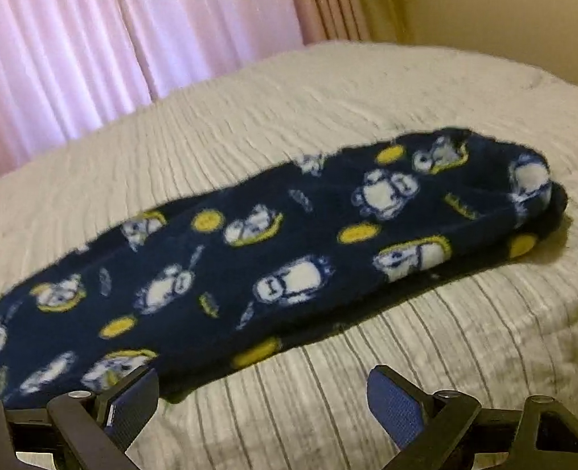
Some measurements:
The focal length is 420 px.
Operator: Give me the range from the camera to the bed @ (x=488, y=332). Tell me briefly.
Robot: Somewhere near 225 mm.
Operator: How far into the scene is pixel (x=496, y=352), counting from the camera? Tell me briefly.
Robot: Around 217 mm.
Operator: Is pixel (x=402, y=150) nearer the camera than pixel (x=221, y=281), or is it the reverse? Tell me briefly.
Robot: Pixel (x=221, y=281) is closest.
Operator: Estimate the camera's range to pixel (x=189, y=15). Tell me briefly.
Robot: 1713 mm or so.
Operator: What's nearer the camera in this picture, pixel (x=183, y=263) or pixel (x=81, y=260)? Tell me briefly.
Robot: Closer: pixel (x=183, y=263)
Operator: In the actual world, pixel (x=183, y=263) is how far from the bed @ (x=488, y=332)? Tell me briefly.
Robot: Around 238 mm, point to point.
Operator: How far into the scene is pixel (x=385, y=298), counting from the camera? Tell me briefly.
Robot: It's 259 mm away.
